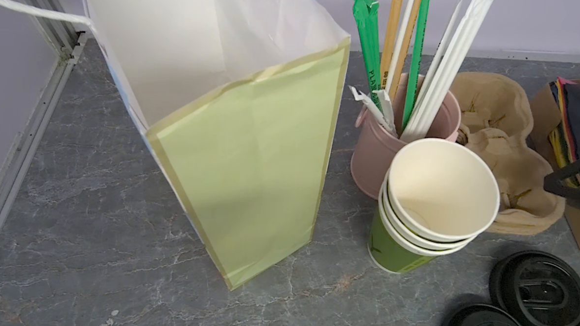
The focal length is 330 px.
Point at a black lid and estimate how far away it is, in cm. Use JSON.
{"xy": [539, 291], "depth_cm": 35.1}
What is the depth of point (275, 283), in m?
0.38
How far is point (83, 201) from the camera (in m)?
0.42
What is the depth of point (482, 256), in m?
0.40
